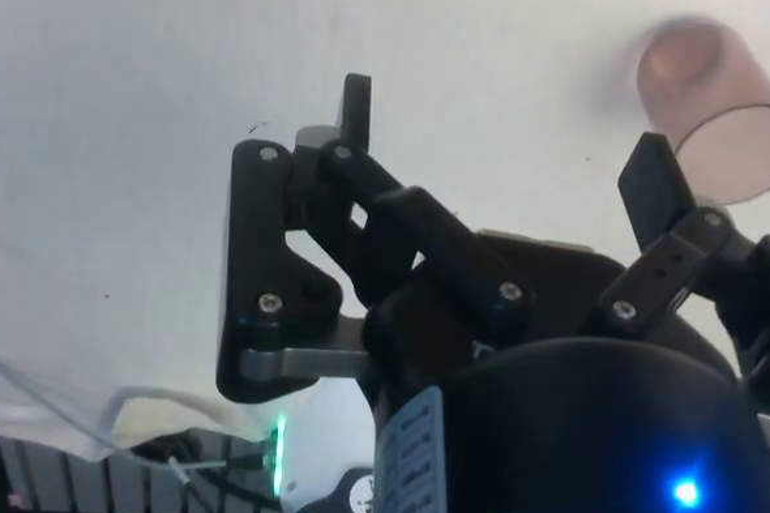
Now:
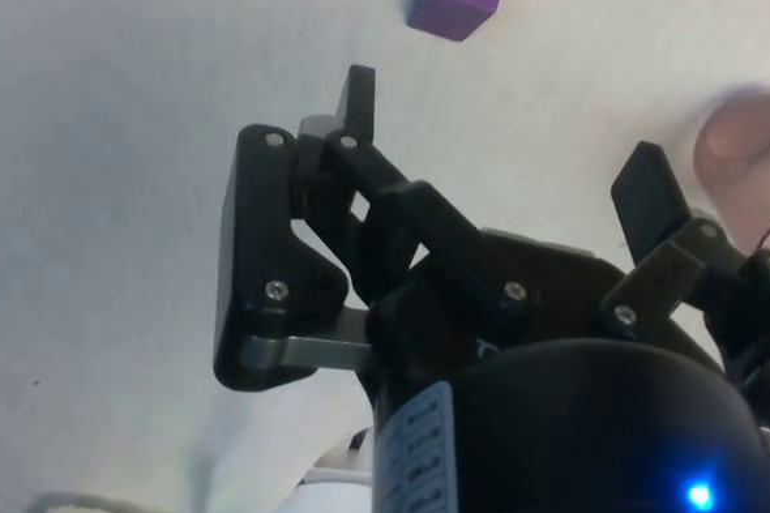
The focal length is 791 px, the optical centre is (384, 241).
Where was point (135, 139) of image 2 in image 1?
[164, 93]
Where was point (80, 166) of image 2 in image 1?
[122, 118]
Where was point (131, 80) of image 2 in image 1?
[156, 45]
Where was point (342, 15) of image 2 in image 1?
out of view
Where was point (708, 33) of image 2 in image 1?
out of view
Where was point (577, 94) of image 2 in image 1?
[532, 32]
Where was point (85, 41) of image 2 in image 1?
[116, 16]
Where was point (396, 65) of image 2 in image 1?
[373, 18]
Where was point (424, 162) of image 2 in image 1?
[407, 98]
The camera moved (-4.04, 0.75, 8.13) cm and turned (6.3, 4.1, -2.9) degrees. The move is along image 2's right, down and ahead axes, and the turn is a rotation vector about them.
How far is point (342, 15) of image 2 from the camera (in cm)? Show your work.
In image 1: out of view, so can't triangulate
Estimated depth ~ 37.0 cm
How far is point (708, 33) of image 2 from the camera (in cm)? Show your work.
In image 1: out of view, so can't triangulate
Estimated depth ~ 38.5 cm
